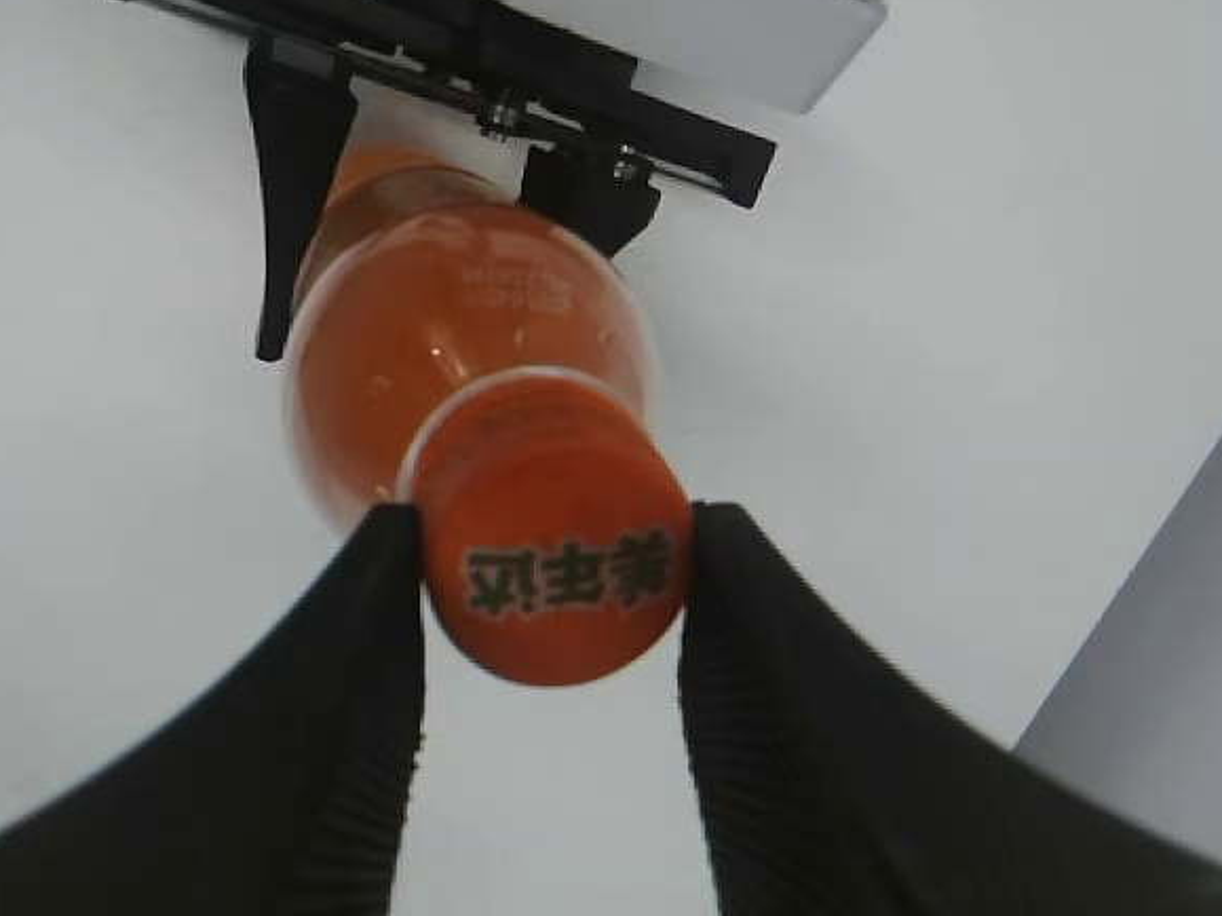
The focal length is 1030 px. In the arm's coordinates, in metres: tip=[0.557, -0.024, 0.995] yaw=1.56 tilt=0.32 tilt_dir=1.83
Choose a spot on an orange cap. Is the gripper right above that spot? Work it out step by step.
Orange cap: at (556, 513)
Going straight down, the gripper lands at: (559, 588)
Offset right in the image ≈ -0.004 m
Offset up in the image ≈ 0.015 m
Image right, in the arm's axes = (cos(yaw), sin(yaw)) = (cos(1.56), sin(1.56)) = (0.011, 1.000)
Image up, in the arm's axes = (-sin(yaw), cos(yaw)) = (-1.000, 0.011)
Move = offset right * image right + offset up * image up = -0.004 * (0.011, 1.000) + 0.015 * (-1.000, 0.011) = (-0.015, -0.004) m
Target = tip + move = (0.557, -0.024) + (-0.015, -0.004) = (0.542, -0.028) m
Distance to move = sqrt((-0.015)^2 + (-0.004)^2) = 0.016 m
Lined up (within 0.02 m)? 0.016 < 0.02, so yes
